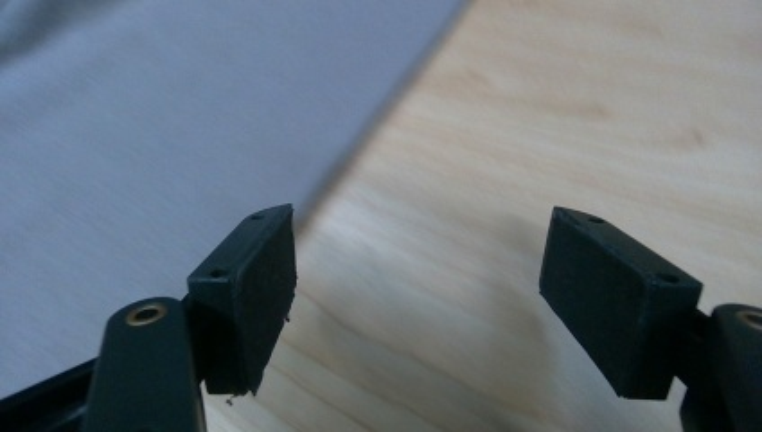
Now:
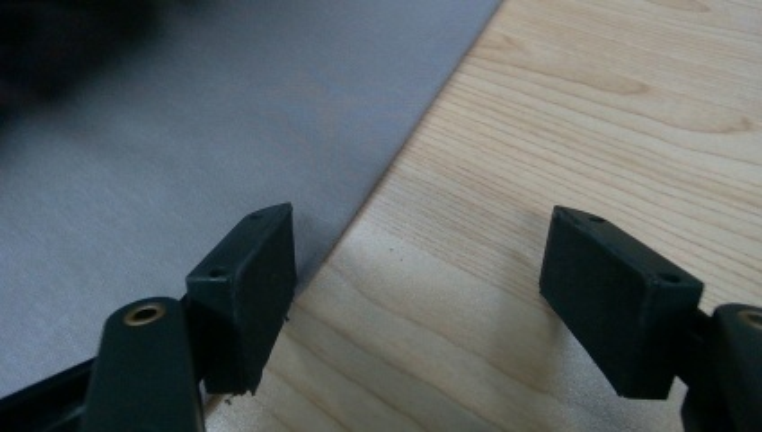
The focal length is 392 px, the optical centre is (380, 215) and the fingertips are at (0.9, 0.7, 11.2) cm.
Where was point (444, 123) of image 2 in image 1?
[408, 150]
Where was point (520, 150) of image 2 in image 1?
[483, 172]
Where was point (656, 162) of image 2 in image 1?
[615, 179]
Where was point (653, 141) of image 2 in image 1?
[612, 160]
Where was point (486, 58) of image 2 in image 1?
[447, 88]
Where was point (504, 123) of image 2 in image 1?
[466, 148]
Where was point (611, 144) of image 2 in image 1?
[572, 164]
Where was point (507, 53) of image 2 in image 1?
[470, 84]
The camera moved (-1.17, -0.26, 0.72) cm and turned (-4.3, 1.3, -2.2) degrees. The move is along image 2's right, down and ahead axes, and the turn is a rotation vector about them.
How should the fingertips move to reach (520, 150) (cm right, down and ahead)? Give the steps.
In image 1: (483, 172)
Lens distortion: small
Without the rotation = (483, 172) rotated by (4.3, -1.3, 2.2) degrees = (477, 146)
Disparity in x = 477 - 520 = -43 px
Pixels from centre = 477 - 380 = 97 px
Depth = (focal length * move right - pixels from centre * move ahead) / disparity = (392 * (-1.17) - 97 * 0.72) / (-43) = (-458.64 - 69.84) / (-43) = -528.48 / (-43) = 12.3 cm
Right of the camera = (x - centre x) * depth / focal length = (520 - 380) * 12.3 / 392 = 4.4 cm
Down from the camera = (y - centre y) * depth / focal length = (150 - 215) * 12.3 / 392 = -2.0 cm
Offset = (right, down, depth) - fingertips = (4.4, -2.0, 12.3) - (0.9, 0.7, 11.2) = (3.5, -2.7, 1.1) cm
Would closing now pinch that exact spot? no
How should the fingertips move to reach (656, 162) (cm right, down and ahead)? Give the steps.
In image 1: (615, 179)
Lens distortion: small
Without the rotation = (615, 179) rotated by (4.3, -1.3, 2.2) degrees = (607, 159)
Disparity in x = 607 - 656 = -49 px
Pixels from centre = 607 - 380 = 227 px
Depth = (focal length * move right - pixels from centre * move ahead) / disparity = (392 * (-1.17) - 227 * 0.72) / (-49) = (-458.64 - 163.44) / (-49) = -622.08 / (-49) = 12.7 cm
Right of the camera ~ 9.1 cm
Down from the camera ~ -1.7 cm
Offset = (right, down, depth) - fingertips = (9.1, -1.7, 12.7) - (0.9, 0.7, 11.2) = (8.2, -2.4, 1.5) cm
Would closing now pinch that exact spot? no
